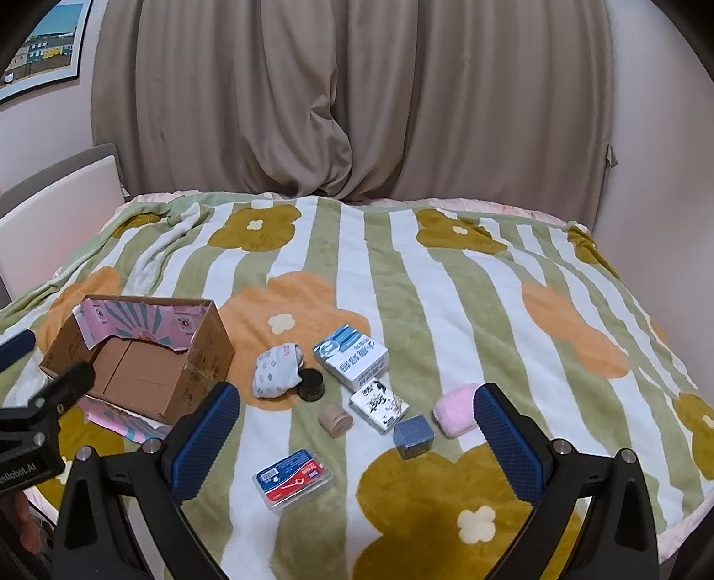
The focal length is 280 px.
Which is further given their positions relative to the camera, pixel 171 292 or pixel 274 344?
pixel 171 292

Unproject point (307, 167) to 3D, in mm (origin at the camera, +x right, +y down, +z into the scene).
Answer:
(-161, -409, 863)

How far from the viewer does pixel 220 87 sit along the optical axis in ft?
2.44

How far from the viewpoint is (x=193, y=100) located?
0.75 m

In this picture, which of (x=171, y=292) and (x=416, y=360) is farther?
(x=171, y=292)

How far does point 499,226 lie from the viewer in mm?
770

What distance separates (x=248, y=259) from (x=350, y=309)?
27.5 cm

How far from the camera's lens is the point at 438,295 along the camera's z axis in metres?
0.46

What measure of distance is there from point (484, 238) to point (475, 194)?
423 mm

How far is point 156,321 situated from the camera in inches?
13.54

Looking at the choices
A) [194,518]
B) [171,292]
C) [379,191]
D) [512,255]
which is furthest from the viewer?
[379,191]

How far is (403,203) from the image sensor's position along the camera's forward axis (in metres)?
0.91

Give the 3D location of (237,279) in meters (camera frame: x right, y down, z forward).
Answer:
(-0.238, -0.023, 0.527)

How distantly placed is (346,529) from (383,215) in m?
0.75

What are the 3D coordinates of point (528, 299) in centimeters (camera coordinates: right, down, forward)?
(29.5, 1.3, 41.9)

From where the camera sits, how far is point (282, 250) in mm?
639

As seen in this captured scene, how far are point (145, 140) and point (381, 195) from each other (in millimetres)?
1068

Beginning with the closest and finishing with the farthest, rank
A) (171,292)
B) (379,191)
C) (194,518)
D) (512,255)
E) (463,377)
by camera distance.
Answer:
(194,518), (463,377), (171,292), (512,255), (379,191)

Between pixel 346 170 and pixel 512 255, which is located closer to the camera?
pixel 512 255

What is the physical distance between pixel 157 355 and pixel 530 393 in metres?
0.58

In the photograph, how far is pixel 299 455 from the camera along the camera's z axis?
0.26 metres

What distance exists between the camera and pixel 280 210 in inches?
31.09

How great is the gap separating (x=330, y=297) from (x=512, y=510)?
1.387 feet
